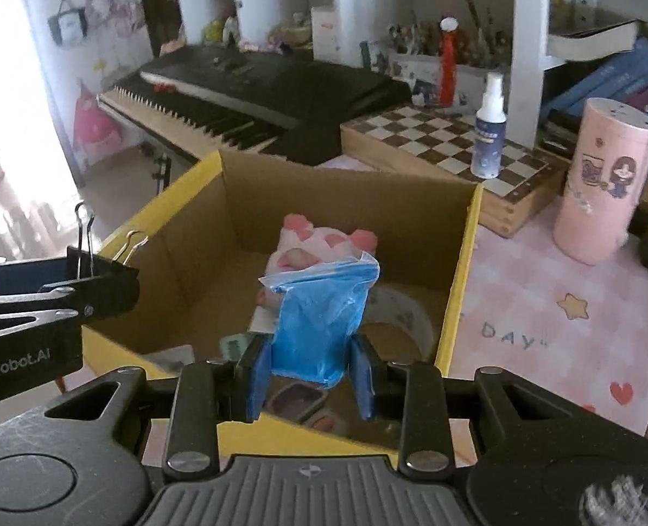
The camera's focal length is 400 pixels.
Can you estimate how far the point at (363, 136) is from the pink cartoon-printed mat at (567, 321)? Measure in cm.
35.2
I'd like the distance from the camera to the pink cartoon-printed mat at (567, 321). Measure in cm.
32.2
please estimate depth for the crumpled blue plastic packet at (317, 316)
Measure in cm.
14.1
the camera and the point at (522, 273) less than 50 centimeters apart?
Yes.
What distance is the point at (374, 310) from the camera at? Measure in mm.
328
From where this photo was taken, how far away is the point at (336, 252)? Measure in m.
0.305
